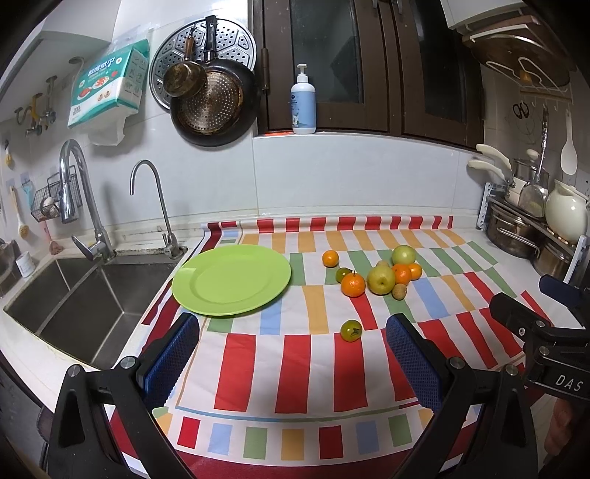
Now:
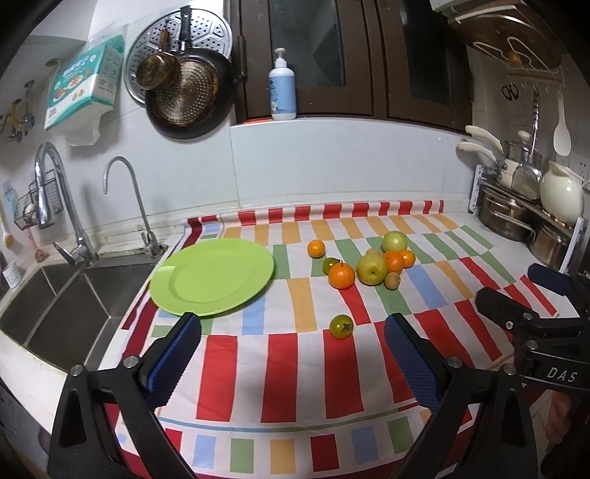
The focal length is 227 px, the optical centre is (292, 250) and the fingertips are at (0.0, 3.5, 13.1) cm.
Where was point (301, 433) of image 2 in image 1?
[311, 424]
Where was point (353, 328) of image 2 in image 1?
[361, 332]
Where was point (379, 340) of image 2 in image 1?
[385, 345]
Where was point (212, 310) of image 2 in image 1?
[231, 310]
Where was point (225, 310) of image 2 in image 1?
[244, 311]
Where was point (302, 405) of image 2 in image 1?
[313, 399]
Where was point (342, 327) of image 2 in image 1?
[352, 331]
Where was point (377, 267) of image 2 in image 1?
[386, 278]
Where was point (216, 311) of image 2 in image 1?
[235, 312]
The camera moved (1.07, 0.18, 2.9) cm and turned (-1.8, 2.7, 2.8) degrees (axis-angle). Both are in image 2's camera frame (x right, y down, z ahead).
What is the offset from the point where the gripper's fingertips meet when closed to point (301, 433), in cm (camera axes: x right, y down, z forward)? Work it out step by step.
Same point in image 1: (311, 424)
Lens distortion: too large to triangulate
Depth ≈ 16.1 cm
Right of the camera ≈ 0.9 cm
Down from the camera ≈ 17.1 cm
From the fingertips = (right, down, depth) - fingertips = (0.9, 17.1, 16.1) - (0.0, 3.5, 13.1) = (0.9, 13.6, 3.0) cm
Is that point where the fingertips would close? no
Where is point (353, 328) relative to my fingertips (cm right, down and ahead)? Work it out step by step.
Same point in image 1: (361, 332)
Lens distortion: small
Without the rotation = (361, 332) rotated by (1.8, -2.7, -2.8) degrees = (352, 320)
Parallax in y = 320 - 328 = -8 px, too small to triangulate
Depth ≈ 25.7 cm
Right of the camera ≈ 7.3 cm
Down from the camera ≈ 9.4 cm
From the fingertips = (right, down, depth) - fingertips = (7.3, 9.4, 25.7) - (0.0, 3.5, 13.1) = (7.3, 5.9, 12.6) cm
Is that point where the fingertips would close? no
